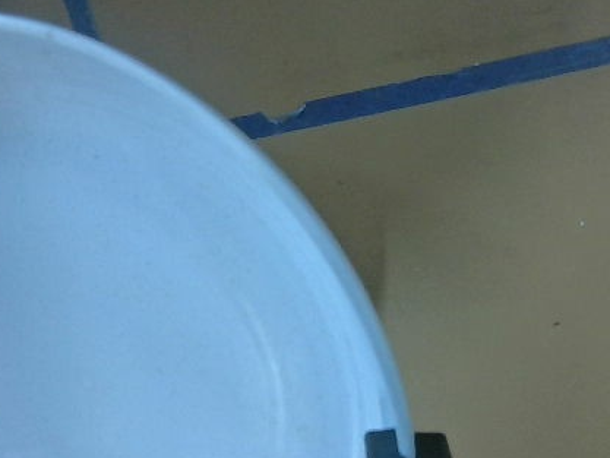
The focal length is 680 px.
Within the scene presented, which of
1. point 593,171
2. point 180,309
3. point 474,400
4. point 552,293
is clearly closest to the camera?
point 180,309

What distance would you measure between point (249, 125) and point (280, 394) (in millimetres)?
110

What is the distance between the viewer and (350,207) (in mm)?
270

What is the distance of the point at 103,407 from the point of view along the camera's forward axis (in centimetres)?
21.2

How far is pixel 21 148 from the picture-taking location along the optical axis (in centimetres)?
18.7

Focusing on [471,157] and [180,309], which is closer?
[180,309]

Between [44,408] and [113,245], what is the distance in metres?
0.06

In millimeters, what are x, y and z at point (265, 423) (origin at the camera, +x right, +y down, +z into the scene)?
(-11, 56, 198)

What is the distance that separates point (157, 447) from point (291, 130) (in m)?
0.12

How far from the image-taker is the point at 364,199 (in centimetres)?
26.8

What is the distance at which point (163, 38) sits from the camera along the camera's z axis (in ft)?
0.83

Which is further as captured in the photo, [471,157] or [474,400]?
[474,400]

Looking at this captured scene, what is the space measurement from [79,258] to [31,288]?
0.059 ft

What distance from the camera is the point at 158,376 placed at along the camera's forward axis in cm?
20.7

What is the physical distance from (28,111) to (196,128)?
4.3cm

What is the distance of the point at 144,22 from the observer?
251 millimetres

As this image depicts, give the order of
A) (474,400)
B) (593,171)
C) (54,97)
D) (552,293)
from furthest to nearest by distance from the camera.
(474,400)
(552,293)
(593,171)
(54,97)

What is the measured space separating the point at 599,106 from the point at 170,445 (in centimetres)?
18.9

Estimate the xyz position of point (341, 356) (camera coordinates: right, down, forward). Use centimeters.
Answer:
(1.0, 3.5, 18.7)

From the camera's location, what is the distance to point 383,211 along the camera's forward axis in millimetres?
269

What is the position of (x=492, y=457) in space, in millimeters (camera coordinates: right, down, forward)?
(87, 106, 311)

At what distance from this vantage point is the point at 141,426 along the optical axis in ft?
0.69

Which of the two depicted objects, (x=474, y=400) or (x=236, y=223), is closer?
(x=236, y=223)
